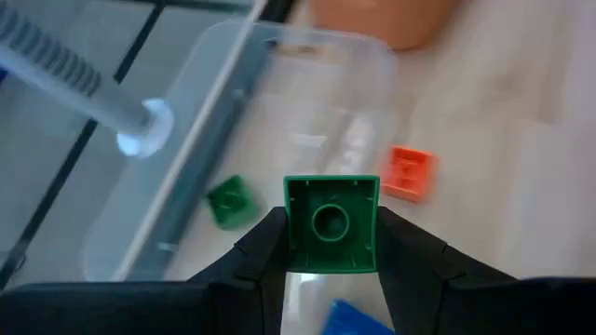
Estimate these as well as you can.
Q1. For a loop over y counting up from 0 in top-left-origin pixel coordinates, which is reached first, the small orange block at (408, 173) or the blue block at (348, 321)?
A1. the small orange block

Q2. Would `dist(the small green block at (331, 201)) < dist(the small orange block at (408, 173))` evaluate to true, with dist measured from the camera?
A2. yes

